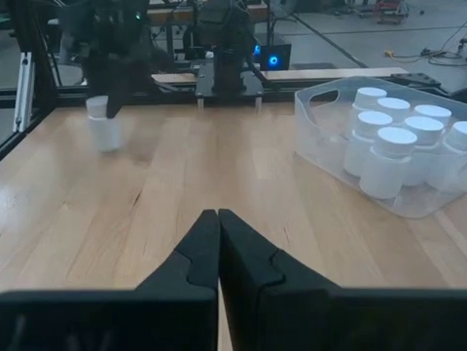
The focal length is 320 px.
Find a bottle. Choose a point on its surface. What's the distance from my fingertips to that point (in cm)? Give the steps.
Where the fingertips would meet: pixel (219, 228), depth ≈ 10.9 cm
Bottle: pixel (385, 169), depth ≈ 33.5 cm
Forward = object depth - fingertip depth = 33.5 - 10.9 = 22.6 cm
Right of the fingertips ≈ 19.8 cm
Down from the fingertips ≈ -2.4 cm
Distance = √(forward² + right² + down²) = √(22.6² + 19.8² + (-2.4)²) = 30.1 cm
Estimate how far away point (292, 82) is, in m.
0.62
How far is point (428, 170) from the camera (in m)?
0.35
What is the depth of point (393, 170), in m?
0.33
